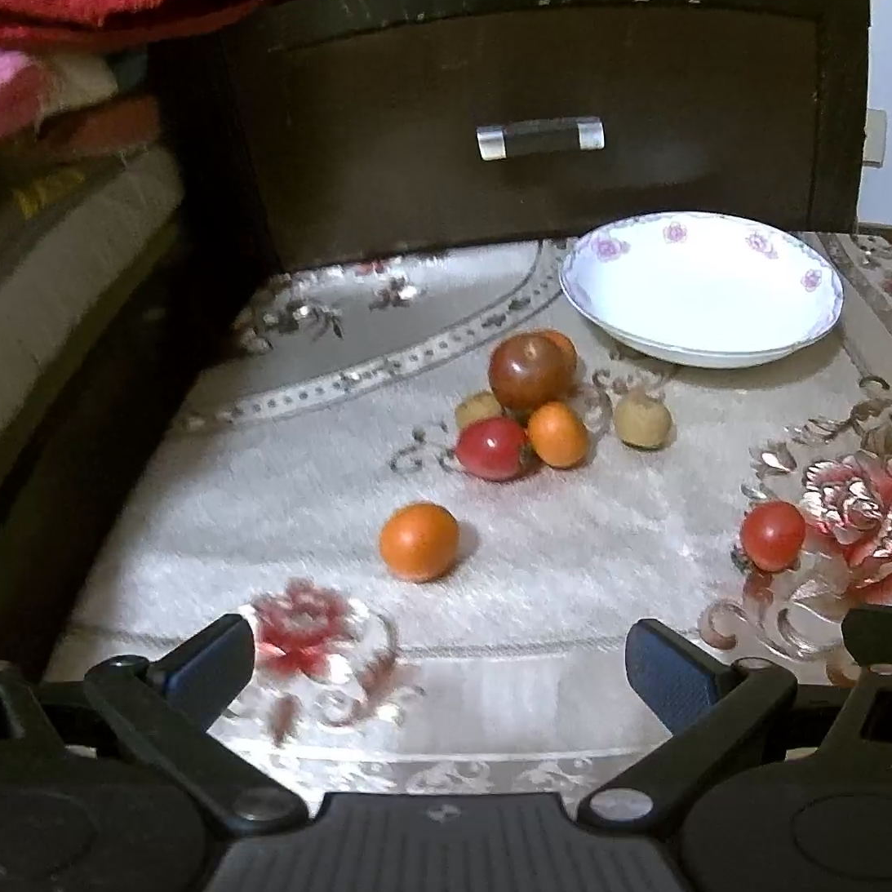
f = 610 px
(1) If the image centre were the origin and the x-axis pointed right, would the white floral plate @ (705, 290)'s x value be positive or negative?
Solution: Positive.
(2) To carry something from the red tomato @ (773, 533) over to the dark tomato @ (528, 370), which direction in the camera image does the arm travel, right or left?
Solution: Left.
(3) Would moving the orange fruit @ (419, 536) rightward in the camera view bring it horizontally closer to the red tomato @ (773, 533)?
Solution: Yes.
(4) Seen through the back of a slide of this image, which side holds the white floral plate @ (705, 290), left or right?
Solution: Left.
